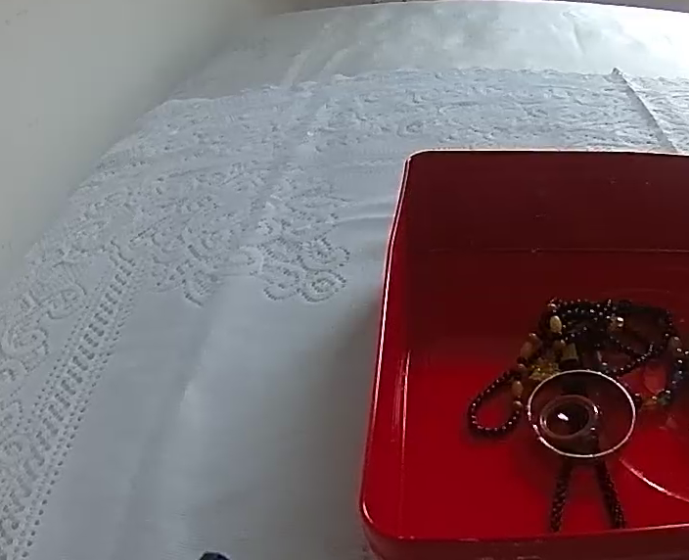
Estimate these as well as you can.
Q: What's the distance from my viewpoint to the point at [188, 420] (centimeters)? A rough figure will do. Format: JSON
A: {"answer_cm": 29}
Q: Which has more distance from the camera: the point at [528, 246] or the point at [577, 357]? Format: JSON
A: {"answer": "point at [528, 246]"}
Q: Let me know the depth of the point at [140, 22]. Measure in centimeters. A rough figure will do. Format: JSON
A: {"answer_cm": 77}
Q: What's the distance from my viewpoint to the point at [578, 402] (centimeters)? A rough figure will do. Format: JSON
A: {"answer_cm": 24}
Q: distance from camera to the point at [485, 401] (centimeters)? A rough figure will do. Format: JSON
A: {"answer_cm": 26}
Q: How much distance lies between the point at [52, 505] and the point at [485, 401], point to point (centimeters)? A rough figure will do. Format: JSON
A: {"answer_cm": 22}
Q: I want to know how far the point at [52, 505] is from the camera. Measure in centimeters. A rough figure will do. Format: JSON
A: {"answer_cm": 26}
